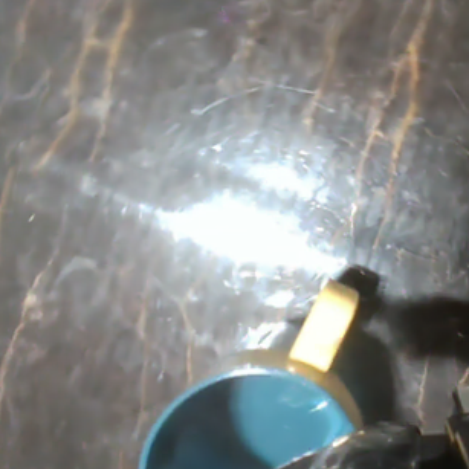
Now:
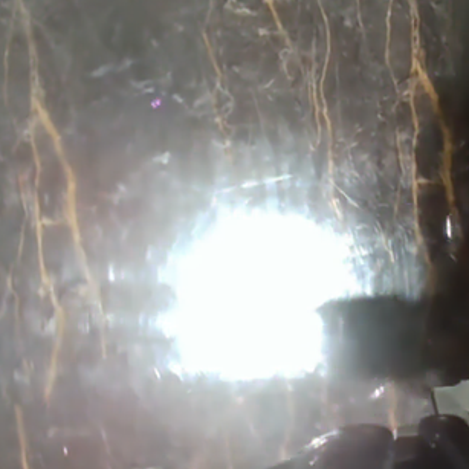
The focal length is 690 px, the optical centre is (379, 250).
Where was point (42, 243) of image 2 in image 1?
[84, 57]
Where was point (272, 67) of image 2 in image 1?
[308, 2]
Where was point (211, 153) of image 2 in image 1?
[235, 44]
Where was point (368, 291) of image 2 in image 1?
[308, 196]
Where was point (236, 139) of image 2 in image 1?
[258, 43]
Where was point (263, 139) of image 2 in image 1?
[279, 51]
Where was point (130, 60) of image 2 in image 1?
out of view
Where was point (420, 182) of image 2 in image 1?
[380, 133]
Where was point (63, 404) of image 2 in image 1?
[49, 179]
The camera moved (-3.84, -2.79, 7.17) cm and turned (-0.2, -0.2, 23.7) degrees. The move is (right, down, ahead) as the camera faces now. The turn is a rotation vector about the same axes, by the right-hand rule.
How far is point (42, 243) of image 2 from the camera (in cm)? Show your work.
Match in image 1: (84, 57)
Lens distortion: small
Without the rotation = (84, 57) rotated by (0.2, 0.2, -23.7) degrees = (33, 189)
Parallax in y = 189 - 243 = -54 px
Pixels from centre = 189 - 250 = -61 px
Depth = (focal length × move down - pixels from centre × move ahead) / parallax = (690 × (-2.79) - (-61) × 7.17) / (-54) = (-1925.1 - (-437.37)) / (-54) = -1487.73 / (-54) = 27.6 cm
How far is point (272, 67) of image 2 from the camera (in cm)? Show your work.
Match in image 1: (308, 2)
Lens distortion: small
Without the rotation = (308, 2) rotated by (0.2, 0.2, -23.7) degrees = (216, 49)
Parallax in x = 216 - 272 = -56 px
Pixels from centre = 216 - 379 = -163 px
Depth = (focal length × move right - pixels from centre × move ahead) / parallax = (690 × (-3.84) - (-163) × 7.17) / (-56) = (-2649.6 - (-1168.71)) / (-56) = -1480.89 / (-56) = 26.4 cm
